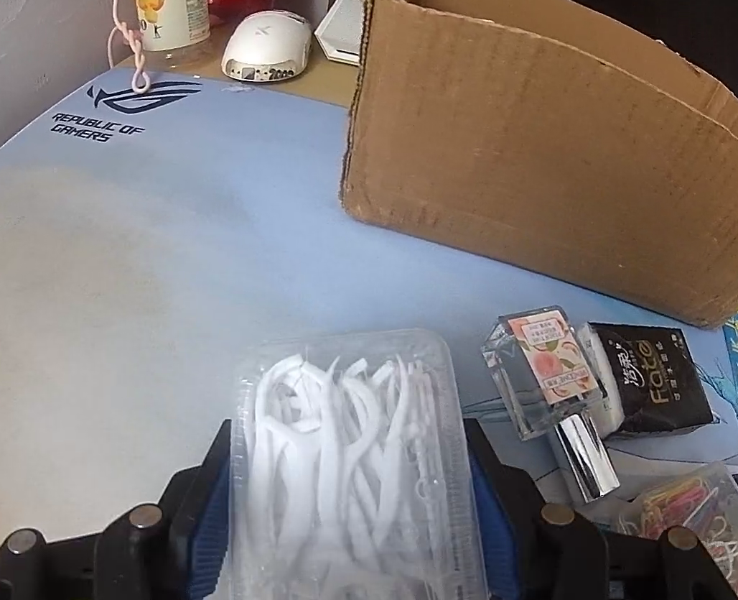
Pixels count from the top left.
From the camera's point of view, which is nearer: the spot at 347,262 or the spot at 125,308? Reply in plain English.
Answer:
The spot at 125,308, it seems.
Estimate depth: the spot at 23,486. [centimeters] Round it. Reply in plain English.
Answer:
It's roughly 11 centimetres from the lens.
What's the camera's distance to the spot at 96,18? [centimeters] Round it. Reply in plain English.
Answer:
Depth: 27 centimetres.
Estimate the depth separation of the spot at 471,232 relative to the spot at 521,376. [centimeters] Round it. Reply in plain English.
Answer:
It's 4 centimetres farther away.
Say how far the spot at 521,376 is from the spot at 347,262. [centimeters] Round it. Reply in plain English.
Answer:
About 9 centimetres, straight-line.
